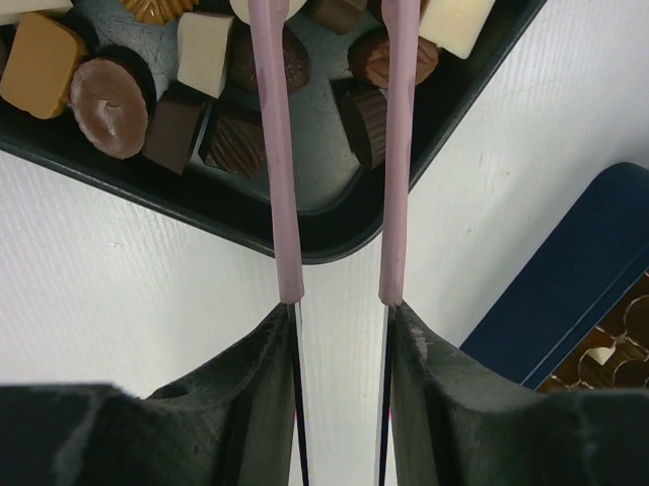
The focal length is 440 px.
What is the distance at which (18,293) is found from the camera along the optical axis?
20.9 centimetres

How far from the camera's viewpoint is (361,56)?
7.02 inches

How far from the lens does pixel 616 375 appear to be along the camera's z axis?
0.301m

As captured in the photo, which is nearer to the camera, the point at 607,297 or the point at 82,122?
the point at 82,122

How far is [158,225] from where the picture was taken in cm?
20.8

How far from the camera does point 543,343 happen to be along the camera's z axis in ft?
0.810

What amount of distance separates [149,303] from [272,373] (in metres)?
0.165

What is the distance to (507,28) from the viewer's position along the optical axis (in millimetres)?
175

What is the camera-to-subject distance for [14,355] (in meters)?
0.226

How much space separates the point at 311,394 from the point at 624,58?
0.268 metres

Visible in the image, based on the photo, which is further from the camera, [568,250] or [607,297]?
[568,250]

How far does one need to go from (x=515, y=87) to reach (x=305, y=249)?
13.1 cm

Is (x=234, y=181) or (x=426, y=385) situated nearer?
(x=426, y=385)

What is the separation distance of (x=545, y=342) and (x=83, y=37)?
0.874 ft

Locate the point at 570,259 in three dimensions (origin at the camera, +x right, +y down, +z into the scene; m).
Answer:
(0.145, 0.010, 0.249)

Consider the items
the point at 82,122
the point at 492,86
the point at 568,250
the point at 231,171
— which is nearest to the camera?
the point at 82,122

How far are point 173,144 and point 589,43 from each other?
20.2cm

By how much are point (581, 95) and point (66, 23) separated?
23.6cm

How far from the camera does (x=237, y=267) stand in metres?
0.229

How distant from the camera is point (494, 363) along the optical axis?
27.3 cm

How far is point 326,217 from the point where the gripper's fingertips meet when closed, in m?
0.077

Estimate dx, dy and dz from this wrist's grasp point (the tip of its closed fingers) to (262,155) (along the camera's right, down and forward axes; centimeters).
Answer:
(-3.2, -5.6, 3.7)

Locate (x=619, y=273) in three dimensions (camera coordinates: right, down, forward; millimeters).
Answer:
(155, 16, 220)

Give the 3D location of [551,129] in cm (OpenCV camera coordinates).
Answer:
(12.2, -6.2, 22.9)

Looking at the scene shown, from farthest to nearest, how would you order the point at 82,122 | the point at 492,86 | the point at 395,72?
1. the point at 492,86
2. the point at 82,122
3. the point at 395,72

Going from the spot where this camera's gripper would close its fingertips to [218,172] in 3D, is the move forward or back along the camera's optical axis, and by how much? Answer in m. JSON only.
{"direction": "forward", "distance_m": 0.050}

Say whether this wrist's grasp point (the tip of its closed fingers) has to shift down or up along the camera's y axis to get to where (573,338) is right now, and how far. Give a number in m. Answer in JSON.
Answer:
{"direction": "down", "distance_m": 0.034}
